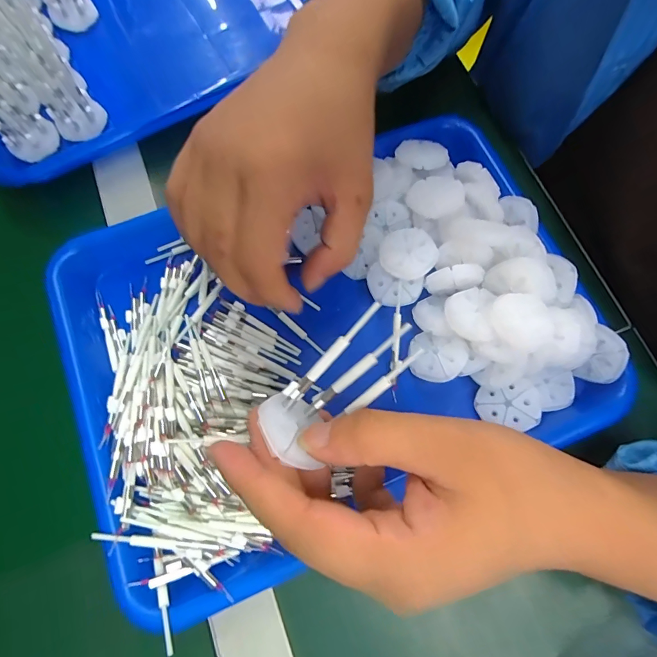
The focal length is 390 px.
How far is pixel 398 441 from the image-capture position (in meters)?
0.15

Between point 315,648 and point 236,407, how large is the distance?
0.16m

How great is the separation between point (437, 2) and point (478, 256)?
6.21 inches

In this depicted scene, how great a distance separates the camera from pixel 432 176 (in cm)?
28.0

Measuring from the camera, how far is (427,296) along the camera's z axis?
272 mm

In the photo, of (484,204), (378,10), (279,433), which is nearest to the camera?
(279,433)

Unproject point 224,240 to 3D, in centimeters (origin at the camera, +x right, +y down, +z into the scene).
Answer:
(-5.1, -4.4, 19.0)

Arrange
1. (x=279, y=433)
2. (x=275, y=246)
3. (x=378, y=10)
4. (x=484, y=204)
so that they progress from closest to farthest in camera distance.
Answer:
(x=279, y=433)
(x=275, y=246)
(x=378, y=10)
(x=484, y=204)

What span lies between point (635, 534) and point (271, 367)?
0.659ft

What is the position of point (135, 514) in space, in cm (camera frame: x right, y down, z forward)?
(-10.8, 10.4, 21.6)

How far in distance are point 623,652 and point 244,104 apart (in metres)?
0.36

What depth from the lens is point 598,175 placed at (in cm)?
26.5

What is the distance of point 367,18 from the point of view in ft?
0.68

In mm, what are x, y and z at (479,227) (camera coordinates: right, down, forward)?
(102, -68, 260)

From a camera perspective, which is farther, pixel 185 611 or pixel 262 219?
pixel 185 611

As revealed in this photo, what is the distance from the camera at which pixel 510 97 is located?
0.32 metres

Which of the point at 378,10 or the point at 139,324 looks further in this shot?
the point at 139,324

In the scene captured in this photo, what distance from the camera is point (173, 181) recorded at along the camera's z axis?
0.22 metres

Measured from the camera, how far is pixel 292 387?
17.7 cm

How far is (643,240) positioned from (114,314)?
1.173 feet

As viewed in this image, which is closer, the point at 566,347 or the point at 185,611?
the point at 185,611

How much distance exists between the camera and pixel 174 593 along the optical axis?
0.21 metres

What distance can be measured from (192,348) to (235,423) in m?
0.06
